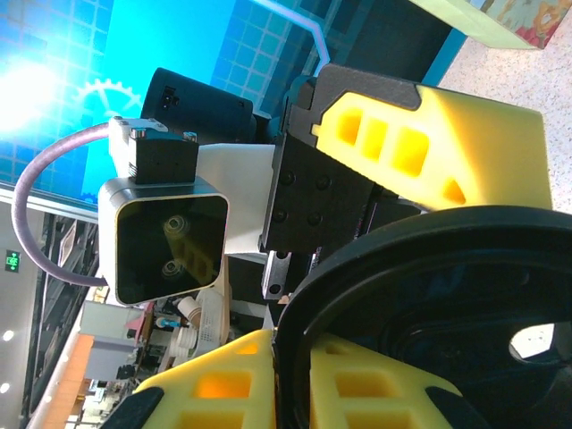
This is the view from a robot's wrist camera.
Quick sanity check: the point at (222, 410) more than 40 millimeters out from the camera? (Y/N)
Y
Quick sanity check: the point at (488, 239) more than 40 millimeters out from the camera? (Y/N)
Y
Quick sanity check: the point at (194, 108) more than 470 millimeters out from the camera? (Y/N)
N
Quick sanity check: the point at (521, 217) more than 20 millimeters out from the camera? (Y/N)
Y
Quick sanity check: the point at (459, 285) more than 56 millimeters out from the camera? (Y/N)
Y
